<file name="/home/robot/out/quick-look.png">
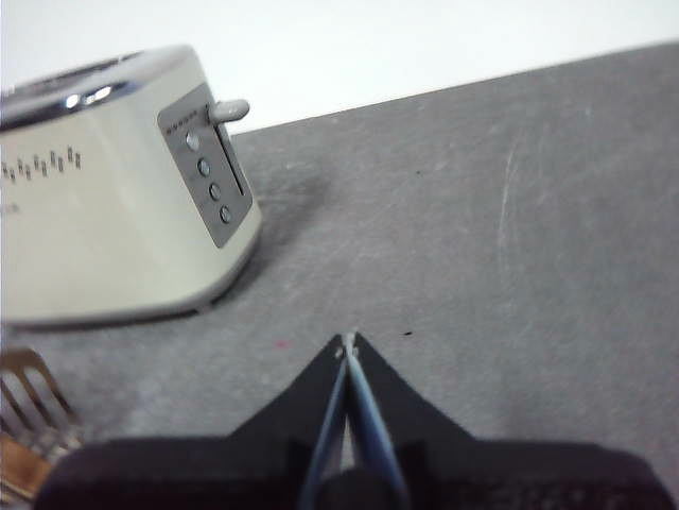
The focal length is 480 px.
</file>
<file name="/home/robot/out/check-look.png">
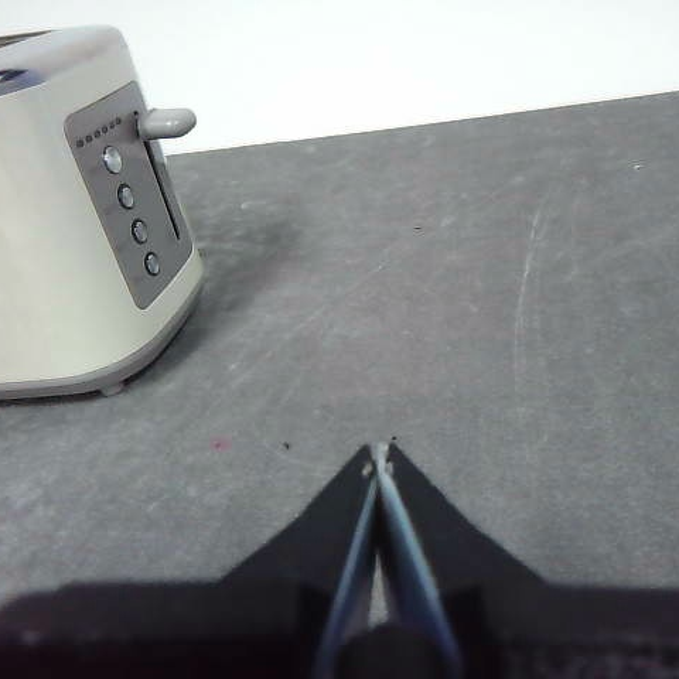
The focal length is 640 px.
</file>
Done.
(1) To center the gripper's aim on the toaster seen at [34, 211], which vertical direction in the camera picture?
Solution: up
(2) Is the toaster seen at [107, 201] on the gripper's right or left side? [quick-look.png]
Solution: left
